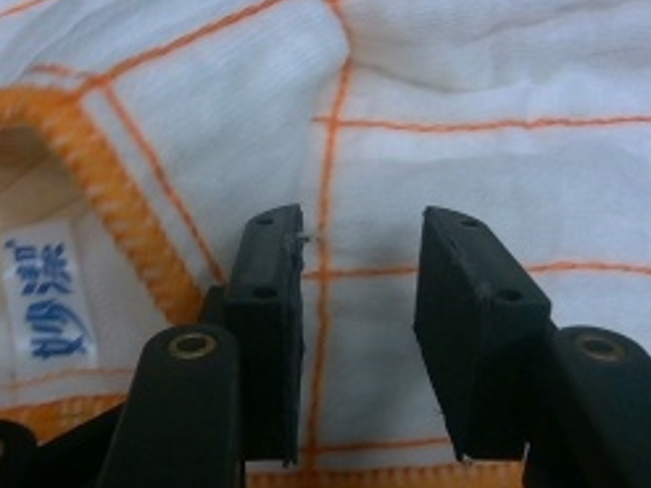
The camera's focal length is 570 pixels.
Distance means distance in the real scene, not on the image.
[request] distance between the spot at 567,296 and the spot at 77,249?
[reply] Straight line: 99 mm.
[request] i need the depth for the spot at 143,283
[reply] Maybe 87 mm.
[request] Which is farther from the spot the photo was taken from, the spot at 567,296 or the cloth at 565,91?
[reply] I think the cloth at 565,91.
